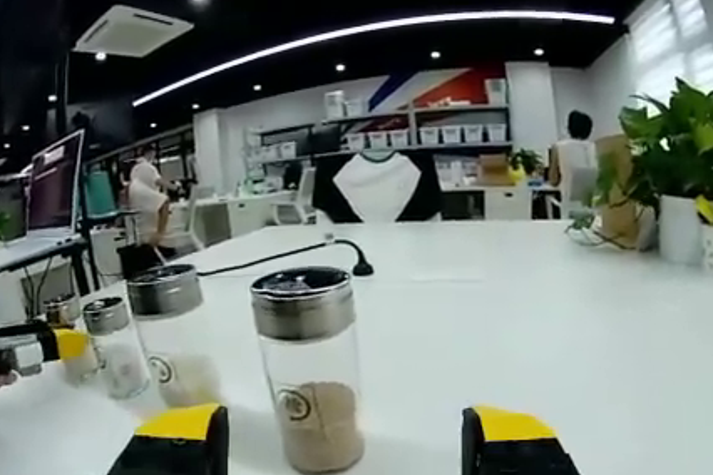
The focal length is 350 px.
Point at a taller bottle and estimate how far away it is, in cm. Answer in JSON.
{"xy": [310, 373], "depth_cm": 17.0}
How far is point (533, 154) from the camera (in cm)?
274.6
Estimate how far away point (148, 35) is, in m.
2.45
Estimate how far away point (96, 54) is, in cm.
258.3
